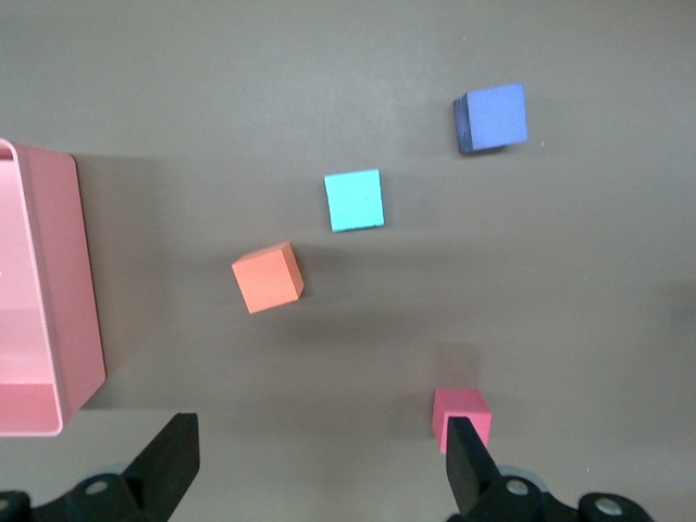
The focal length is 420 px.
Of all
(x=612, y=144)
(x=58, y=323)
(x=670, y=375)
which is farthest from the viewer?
(x=670, y=375)

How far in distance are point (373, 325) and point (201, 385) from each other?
24.9cm

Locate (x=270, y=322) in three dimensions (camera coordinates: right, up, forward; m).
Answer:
(-0.106, -0.074, 0.550)

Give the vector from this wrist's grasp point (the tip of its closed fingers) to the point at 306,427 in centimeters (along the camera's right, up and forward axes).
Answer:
(-5.3, -16.3, 42.0)

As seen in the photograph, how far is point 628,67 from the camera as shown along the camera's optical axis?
1.570 ft

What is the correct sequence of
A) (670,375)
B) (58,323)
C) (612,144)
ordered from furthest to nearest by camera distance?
1. (670,375)
2. (612,144)
3. (58,323)

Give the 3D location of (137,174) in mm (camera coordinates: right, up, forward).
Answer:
(-260, 111, 510)

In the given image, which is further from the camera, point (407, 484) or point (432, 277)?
point (407, 484)

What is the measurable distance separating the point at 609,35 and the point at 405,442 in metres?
0.563

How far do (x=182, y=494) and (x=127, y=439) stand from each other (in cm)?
55.4

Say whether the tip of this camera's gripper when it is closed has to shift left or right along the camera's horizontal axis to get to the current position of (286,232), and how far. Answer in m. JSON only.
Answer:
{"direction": "left", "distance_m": 0.070}

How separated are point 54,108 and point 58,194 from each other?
110mm

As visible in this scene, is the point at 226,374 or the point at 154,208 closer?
the point at 154,208

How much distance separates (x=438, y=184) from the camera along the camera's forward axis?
1.671 feet

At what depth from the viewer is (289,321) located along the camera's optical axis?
550mm

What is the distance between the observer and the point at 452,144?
1.637 feet

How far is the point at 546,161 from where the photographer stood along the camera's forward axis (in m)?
0.502

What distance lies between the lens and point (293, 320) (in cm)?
55.0

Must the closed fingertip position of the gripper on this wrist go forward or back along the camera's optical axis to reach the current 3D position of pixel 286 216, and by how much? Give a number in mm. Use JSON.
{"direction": "forward", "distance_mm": 356}

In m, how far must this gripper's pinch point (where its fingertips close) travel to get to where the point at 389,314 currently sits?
0.387

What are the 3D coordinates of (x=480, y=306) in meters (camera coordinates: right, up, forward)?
(0.166, -0.052, 0.543)

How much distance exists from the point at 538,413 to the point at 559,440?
54 mm

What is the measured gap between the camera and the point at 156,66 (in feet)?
1.583

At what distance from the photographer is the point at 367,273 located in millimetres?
535

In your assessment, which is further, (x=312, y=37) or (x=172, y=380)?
(x=172, y=380)

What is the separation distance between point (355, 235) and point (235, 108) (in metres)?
0.206

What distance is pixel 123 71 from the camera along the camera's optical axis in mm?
484
